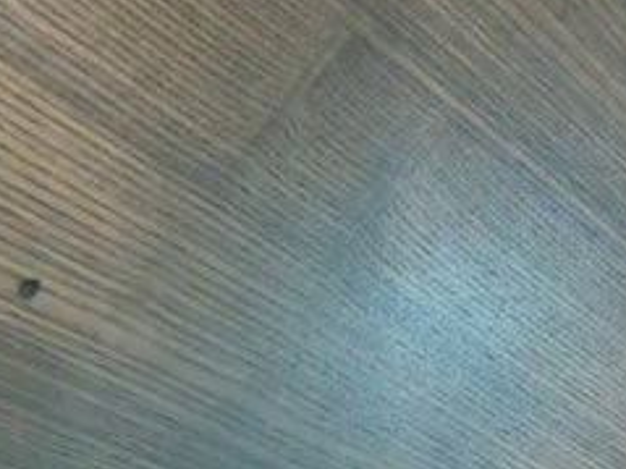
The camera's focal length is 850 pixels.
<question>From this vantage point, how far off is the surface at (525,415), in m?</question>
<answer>0.270</answer>
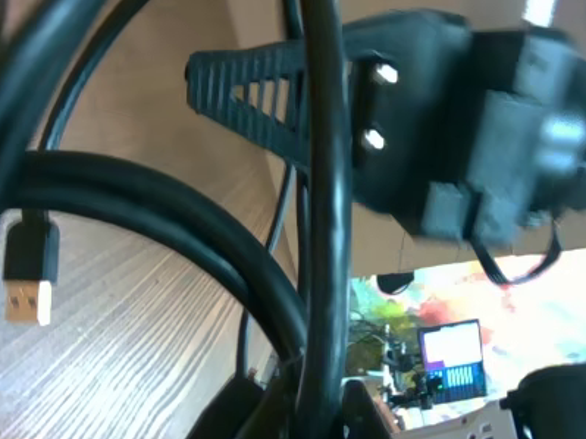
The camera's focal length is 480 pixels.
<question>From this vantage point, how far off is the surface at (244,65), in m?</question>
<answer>0.151</answer>
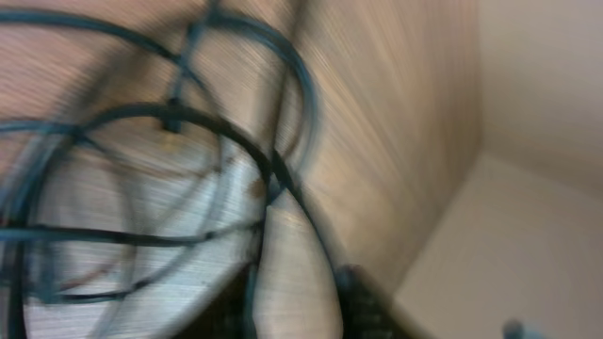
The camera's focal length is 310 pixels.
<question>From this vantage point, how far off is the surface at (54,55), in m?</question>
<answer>0.142</answer>
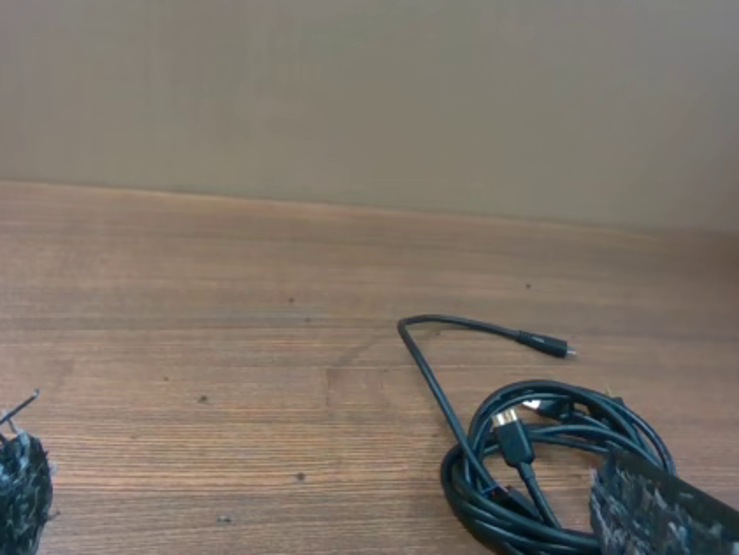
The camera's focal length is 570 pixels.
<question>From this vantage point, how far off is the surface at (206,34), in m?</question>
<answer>0.526</answer>
